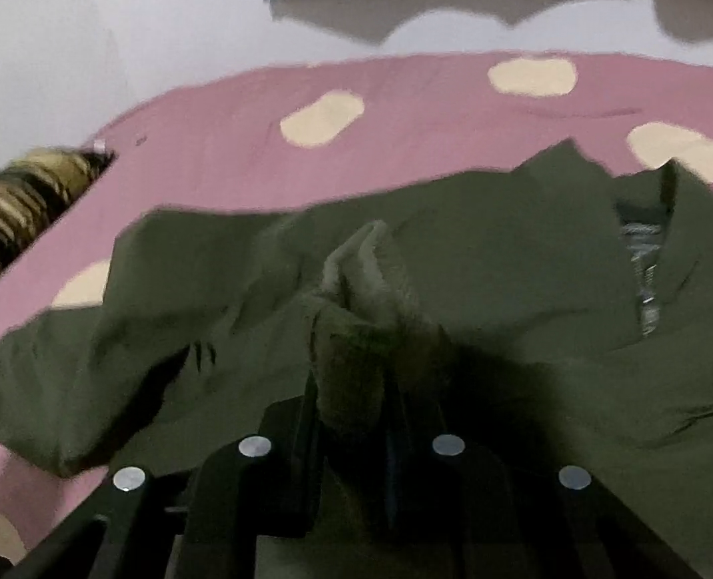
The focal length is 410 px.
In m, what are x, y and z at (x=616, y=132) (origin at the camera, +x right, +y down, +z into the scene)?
(0.264, -0.156, 0.337)

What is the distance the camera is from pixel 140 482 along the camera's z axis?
6.8cm

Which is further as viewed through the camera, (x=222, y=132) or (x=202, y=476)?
(x=222, y=132)

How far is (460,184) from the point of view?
0.970 feet

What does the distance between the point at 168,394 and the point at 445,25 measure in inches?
28.80

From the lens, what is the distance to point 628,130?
1.090 ft

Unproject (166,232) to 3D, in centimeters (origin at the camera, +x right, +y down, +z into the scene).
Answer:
(-13.9, -4.0, 27.9)

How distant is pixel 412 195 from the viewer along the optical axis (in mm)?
313

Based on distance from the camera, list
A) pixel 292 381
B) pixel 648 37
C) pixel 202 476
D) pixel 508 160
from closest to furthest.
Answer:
1. pixel 202 476
2. pixel 292 381
3. pixel 508 160
4. pixel 648 37

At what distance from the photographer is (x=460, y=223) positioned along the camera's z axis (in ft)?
0.89

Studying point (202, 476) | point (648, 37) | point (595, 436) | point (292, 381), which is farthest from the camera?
point (648, 37)

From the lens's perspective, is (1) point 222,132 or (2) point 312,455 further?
(1) point 222,132

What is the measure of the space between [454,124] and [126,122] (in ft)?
2.38

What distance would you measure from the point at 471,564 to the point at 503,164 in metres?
0.37

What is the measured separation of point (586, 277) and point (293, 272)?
19.3 centimetres

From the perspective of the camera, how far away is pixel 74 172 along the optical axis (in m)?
0.60

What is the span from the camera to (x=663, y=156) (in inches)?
11.66

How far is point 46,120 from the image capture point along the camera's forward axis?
0.81m

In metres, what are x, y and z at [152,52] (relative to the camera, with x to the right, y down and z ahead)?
(-0.555, -0.632, 0.881)

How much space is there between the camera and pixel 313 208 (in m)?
0.33

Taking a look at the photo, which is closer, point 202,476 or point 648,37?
point 202,476

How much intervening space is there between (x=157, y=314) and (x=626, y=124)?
17.98 inches

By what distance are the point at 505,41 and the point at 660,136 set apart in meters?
0.43
